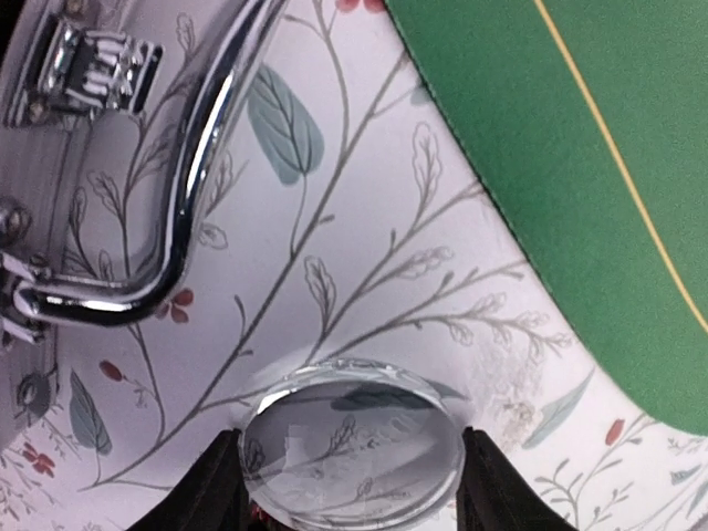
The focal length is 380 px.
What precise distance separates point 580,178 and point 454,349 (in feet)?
0.17

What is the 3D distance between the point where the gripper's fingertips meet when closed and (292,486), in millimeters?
21

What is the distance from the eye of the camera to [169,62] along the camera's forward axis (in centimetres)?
7.3

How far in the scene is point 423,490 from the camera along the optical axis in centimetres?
9.6

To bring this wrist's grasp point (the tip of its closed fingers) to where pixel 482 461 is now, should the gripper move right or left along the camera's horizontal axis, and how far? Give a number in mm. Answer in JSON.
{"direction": "right", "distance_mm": 31}

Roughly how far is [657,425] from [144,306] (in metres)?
0.17

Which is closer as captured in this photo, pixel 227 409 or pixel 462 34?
pixel 462 34

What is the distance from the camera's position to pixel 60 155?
66 mm

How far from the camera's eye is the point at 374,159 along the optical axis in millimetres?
79

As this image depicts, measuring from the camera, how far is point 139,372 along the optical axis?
91mm

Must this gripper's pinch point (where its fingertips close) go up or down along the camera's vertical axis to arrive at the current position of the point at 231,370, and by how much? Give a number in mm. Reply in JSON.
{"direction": "up", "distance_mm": 24}

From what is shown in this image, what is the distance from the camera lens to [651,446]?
101 millimetres

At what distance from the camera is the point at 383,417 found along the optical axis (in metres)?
0.09

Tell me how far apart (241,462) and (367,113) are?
0.316 ft

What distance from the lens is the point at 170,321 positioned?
87 millimetres

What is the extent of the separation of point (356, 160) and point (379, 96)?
15 millimetres

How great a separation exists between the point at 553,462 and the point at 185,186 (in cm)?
13.2

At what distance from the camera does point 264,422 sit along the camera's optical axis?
9.1 cm

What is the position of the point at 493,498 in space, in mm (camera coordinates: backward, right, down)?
(-67, 31, 52)

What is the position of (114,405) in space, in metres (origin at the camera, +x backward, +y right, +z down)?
(-0.093, -0.072, 0.044)

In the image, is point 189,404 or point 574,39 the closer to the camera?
point 574,39

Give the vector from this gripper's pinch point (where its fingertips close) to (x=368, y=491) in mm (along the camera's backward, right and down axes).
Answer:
(-1, 5, 15)

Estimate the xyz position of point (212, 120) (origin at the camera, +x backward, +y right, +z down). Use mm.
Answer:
(-67, -27, -27)
